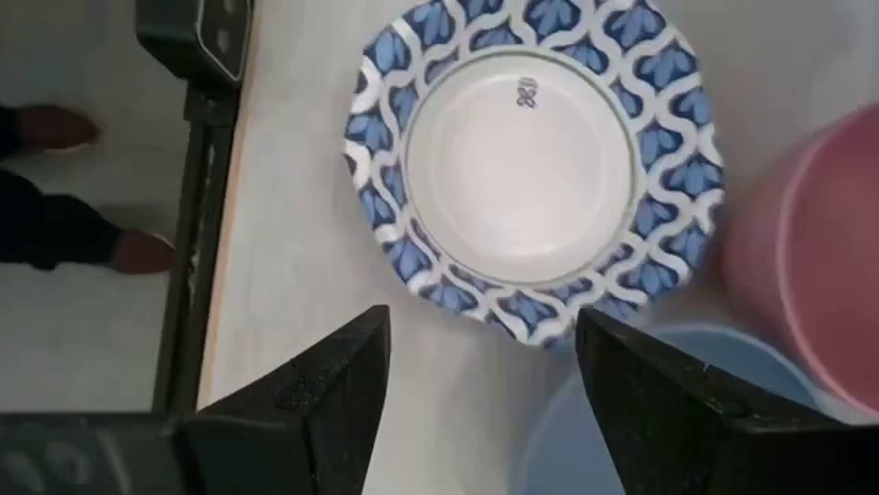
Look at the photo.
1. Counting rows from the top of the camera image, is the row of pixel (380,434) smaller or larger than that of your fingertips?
The row number is larger for pixel (380,434).
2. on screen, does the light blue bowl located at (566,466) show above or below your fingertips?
In the shot, the light blue bowl located at (566,466) is below the fingertips.
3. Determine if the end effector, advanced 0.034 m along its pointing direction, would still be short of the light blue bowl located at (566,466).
yes
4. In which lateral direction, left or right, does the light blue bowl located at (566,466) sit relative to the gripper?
I'd say right.
